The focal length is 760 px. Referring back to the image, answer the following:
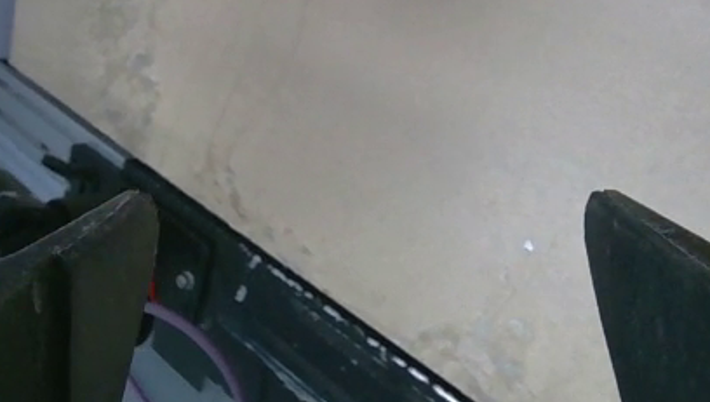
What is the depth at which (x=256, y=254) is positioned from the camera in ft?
1.731

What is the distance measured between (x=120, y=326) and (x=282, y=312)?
0.386 metres

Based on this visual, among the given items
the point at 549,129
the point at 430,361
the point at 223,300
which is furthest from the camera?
the point at 223,300

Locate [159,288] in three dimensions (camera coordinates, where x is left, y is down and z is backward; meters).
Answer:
(0.148, 0.064, -0.585)

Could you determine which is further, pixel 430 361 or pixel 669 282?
pixel 430 361

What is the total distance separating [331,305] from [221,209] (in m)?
0.118

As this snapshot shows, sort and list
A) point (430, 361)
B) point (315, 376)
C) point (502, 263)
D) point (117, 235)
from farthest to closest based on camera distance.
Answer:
point (315, 376)
point (430, 361)
point (502, 263)
point (117, 235)

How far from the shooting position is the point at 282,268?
1.682ft

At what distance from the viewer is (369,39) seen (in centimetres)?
43.6

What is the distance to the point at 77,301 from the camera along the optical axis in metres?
0.112

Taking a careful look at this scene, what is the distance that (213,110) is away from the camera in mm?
541

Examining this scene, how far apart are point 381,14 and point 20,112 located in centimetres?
45.5

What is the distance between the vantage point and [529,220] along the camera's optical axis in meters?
0.384

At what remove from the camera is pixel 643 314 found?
0.119 metres

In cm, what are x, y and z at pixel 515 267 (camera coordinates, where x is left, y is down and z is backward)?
(-8.3, 3.3, -39.3)

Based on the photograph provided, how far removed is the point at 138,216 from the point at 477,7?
28.6cm

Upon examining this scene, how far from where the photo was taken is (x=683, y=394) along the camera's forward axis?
10.4cm

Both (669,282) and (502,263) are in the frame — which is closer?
(669,282)

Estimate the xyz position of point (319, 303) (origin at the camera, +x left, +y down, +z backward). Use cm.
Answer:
(2.2, 6.4, -49.2)

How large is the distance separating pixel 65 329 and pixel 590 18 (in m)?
0.299

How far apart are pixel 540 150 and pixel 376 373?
0.175 m

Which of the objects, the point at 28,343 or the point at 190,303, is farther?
the point at 190,303

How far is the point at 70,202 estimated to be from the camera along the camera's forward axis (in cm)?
57.4
